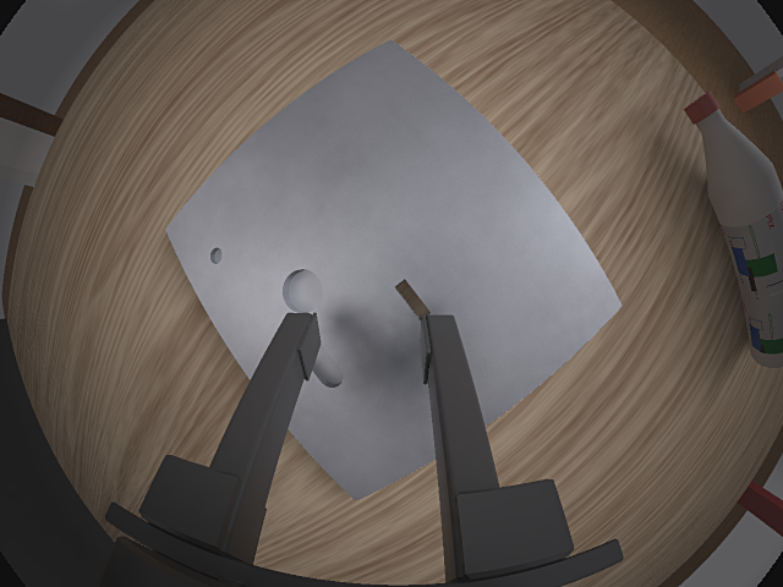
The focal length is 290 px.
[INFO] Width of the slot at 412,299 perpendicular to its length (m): 0.006
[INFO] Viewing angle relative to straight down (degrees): 5
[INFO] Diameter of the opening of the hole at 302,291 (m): 0.022
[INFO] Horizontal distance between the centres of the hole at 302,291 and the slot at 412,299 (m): 0.054
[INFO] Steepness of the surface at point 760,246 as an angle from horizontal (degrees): 71
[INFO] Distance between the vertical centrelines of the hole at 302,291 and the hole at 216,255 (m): 0.059
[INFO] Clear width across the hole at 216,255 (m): 0.009
